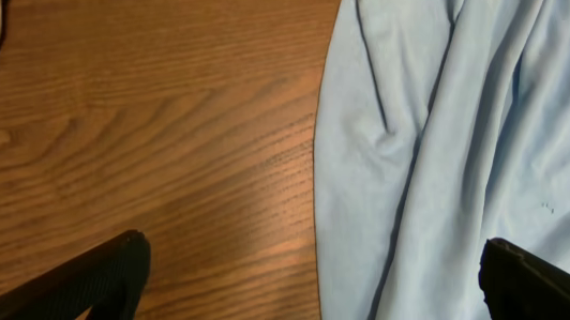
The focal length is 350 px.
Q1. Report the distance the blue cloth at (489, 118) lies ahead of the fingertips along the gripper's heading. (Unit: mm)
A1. roughly 182 millimetres

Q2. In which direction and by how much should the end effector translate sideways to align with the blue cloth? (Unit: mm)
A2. right 138 millimetres

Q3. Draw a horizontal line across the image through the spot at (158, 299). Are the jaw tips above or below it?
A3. above

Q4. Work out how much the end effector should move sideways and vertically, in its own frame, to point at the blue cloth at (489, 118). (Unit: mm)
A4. right 138 millimetres, down 43 millimetres

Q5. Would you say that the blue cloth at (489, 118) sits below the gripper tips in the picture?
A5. no

